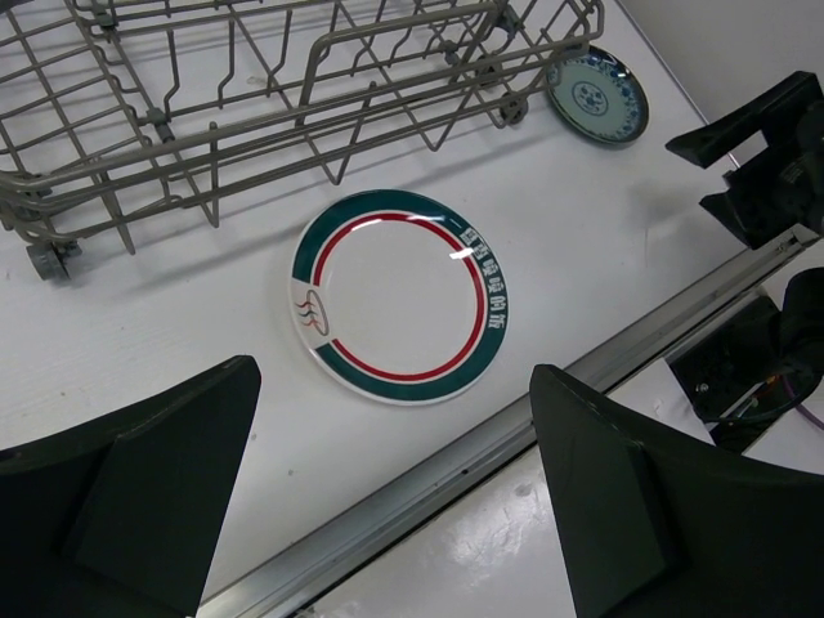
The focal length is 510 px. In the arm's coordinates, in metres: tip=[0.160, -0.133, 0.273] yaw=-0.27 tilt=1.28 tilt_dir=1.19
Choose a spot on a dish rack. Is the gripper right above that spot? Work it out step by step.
Dish rack: at (144, 122)
Where the gripper would land: (292, 457)
Gap right in the picture ≈ -0.145 m
Gap up in the picture ≈ 0.253 m
Picture right, in the arm's axes = (cos(yaw), sin(yaw)) = (cos(-0.27), sin(-0.27)) = (0.964, -0.267)
Picture up, in the arm's axes = (-sin(yaw), cos(yaw)) = (0.267, 0.964)
Move = gap right · picture right + gap up · picture up = -0.145 · (0.964, -0.267) + 0.253 · (0.267, 0.964) = (-0.072, 0.283) m
Target = tip + move = (0.160, -0.133) + (-0.072, 0.283) = (0.088, 0.150) m
Distance to move = √((-0.072)² + 0.283²) = 0.292 m
Lined up (within 0.02 m)? 0.292 ≥ 0.02, so no
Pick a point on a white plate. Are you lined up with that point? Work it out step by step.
White plate: at (399, 289)
Where the gripper would land: (292, 457)
Gap right in the picture ≈ 0.080 m
Gap up in the picture ≈ 0.148 m
Picture right, in the arm's axes = (cos(yaw), sin(yaw)) = (cos(-0.27), sin(-0.27)) = (0.964, -0.267)
Picture up, in the arm's axes = (-sin(yaw), cos(yaw)) = (0.267, 0.964)
Move = gap right · picture right + gap up · picture up = 0.080 · (0.964, -0.267) + 0.148 · (0.267, 0.964) = (0.117, 0.121) m
Target = tip + move = (0.160, -0.133) + (0.117, 0.121) = (0.277, -0.012) m
Distance to move = √(0.117² + 0.121²) = 0.168 m
Lined up (within 0.02 m)? 0.168 ≥ 0.02, so no
